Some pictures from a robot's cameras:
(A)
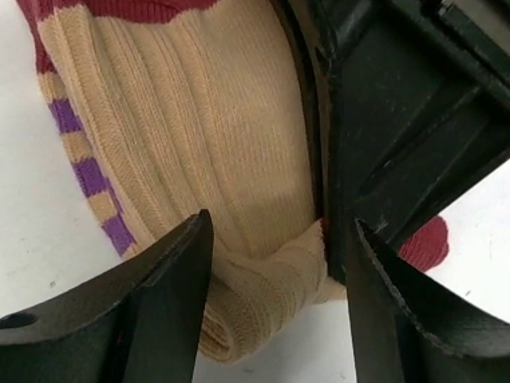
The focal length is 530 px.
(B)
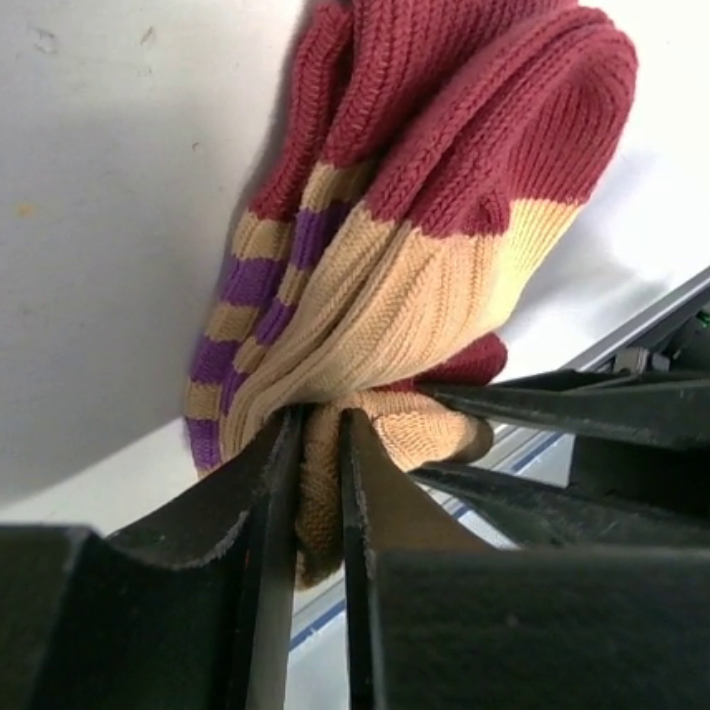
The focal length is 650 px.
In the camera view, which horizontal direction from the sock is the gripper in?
left
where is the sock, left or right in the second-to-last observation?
left
